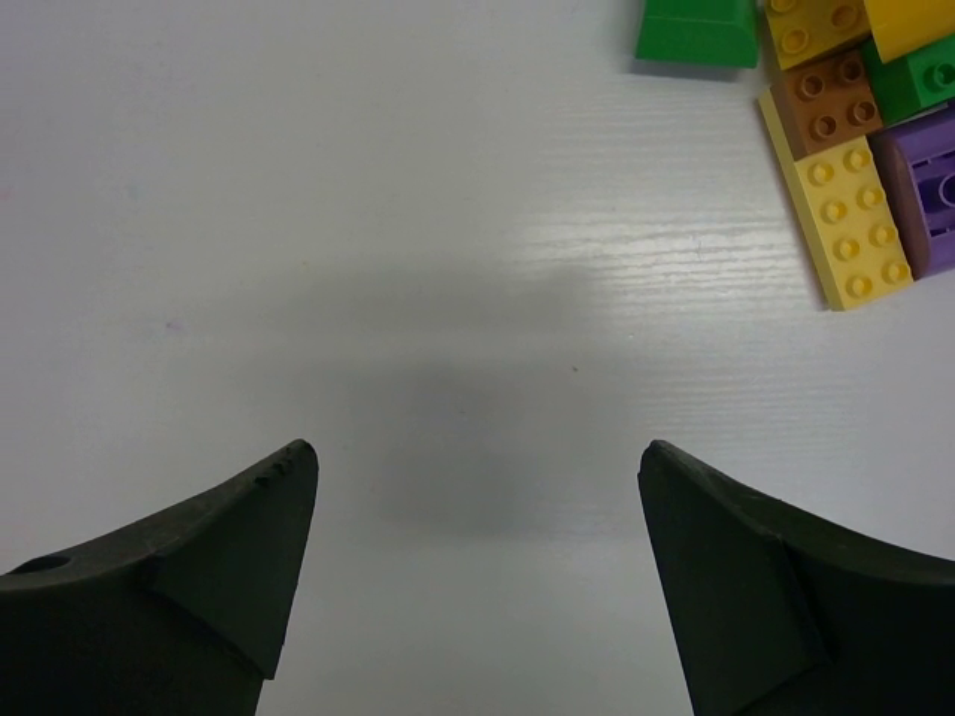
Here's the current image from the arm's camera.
(1) If you compare how far the darker purple brick seen at x=913, y=149 and the green brick seen at x=681, y=30 are from the gripper's fingertips, which one is closer?
A. the darker purple brick B. the green brick
Solution: B. the green brick
(2) Is the yellow brick seen at x=851, y=231 on the right-hand or left-hand side of the green brick seen at x=681, y=30 in this picture?
A. left B. right
Solution: B. right
(3) Up or down in the image: which way must the green brick seen at x=681, y=30 move to reach the yellow brick seen at x=851, y=231?
A. up B. down
Solution: B. down
(4) Say the robot moves its gripper 7 centimetres forward in the direction it's pointing. Would the fingertips end up short of where they'd be level with the yellow brick seen at x=851, y=231?
A. Yes B. No
Solution: A. Yes
